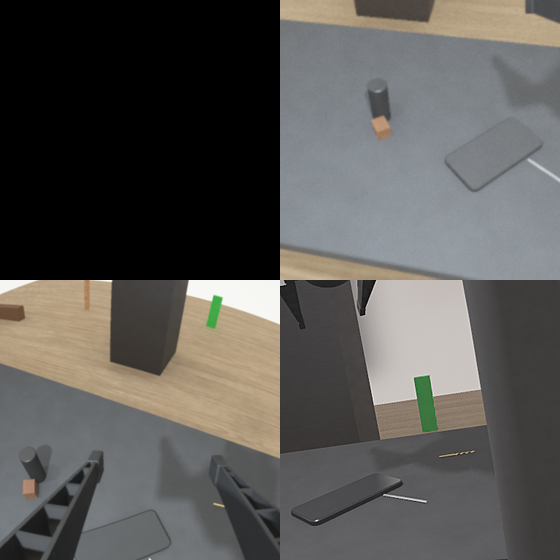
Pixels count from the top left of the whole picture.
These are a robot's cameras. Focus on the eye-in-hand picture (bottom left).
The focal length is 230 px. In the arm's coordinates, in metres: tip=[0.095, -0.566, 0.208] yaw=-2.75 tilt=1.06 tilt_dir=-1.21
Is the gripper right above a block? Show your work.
Block: at (30, 488)
Going straight down, the gripper lands at: (136, 546)
Gap right in the image ≈ -0.201 m
Gap up in the image ≈ 0.077 m
Image right, in the arm's axes = (cos(yaw), sin(yaw)) = (cos(-2.75), sin(-2.75)) = (-0.924, -0.382)
Image up, in the arm's axes = (-sin(yaw), cos(yaw)) = (0.382, -0.924)
Move = gap right × image right + gap up × image up = -0.201 × (-0.924, -0.382) + 0.077 × (0.382, -0.924) = (0.215, 0.006) m
Goal = tip + move = (0.095, -0.566) + (0.215, 0.006) = (0.310, -0.560) m
Length of the move = √(0.215² + 0.006²) = 0.215 m
Lined up (within 0.02 m)? 0.215 ≥ 0.02, so no
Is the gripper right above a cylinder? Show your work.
Cylinder: at (32, 464)
Going straight down, the gripper lands at: (136, 546)
Gap right in the image ≈ -0.191 m
Gap up in the image ≈ 0.105 m
Image right, in the arm's axes = (cos(yaw), sin(yaw)) = (cos(-2.75), sin(-2.75)) = (-0.924, -0.382)
Image up, in the arm's axes = (-sin(yaw), cos(yaw)) = (0.382, -0.924)
Move = gap right × image right + gap up × image up = -0.191 × (-0.924, -0.382) + 0.105 × (0.382, -0.924) = (0.217, -0.024) m
Goal = tip + move = (0.095, -0.566) + (0.217, -0.024) = (0.312, -0.590) m
Length of the move = √(0.217² + (-0.024)²) = 0.218 m
Lined up (within 0.02 m)? 0.218 ≥ 0.02, so no
